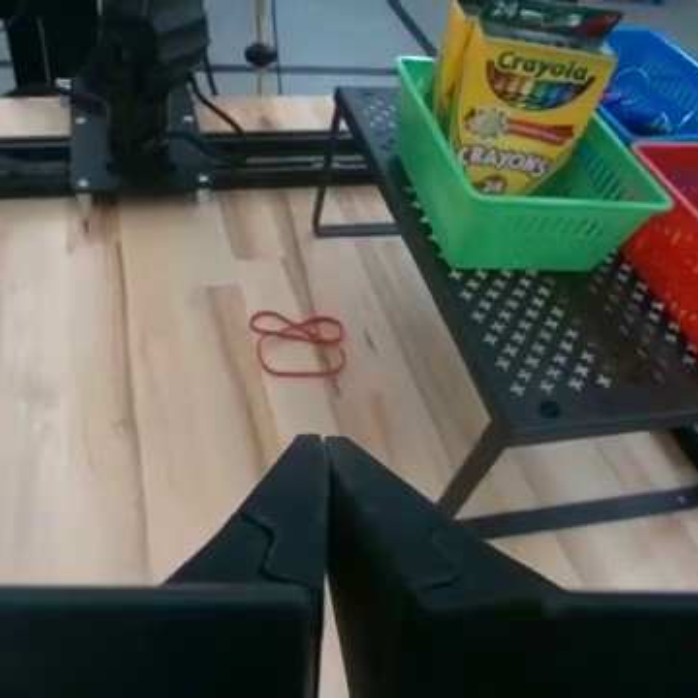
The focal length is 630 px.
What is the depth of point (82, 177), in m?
0.56
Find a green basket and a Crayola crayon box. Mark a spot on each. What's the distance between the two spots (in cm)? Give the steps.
Green basket: at (555, 229), depth ≈ 32.2 cm
Crayola crayon box: at (524, 64), depth ≈ 32.8 cm
Gap across the image ≈ 8.9 cm
Depth gap = 32.8 - 32.2 = 0.6 cm
Total distance = √(gap across the image² + depth gap²) = √(8.9² + 0.6²) = 8.9 cm
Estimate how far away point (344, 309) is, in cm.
51.6
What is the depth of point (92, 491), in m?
0.39
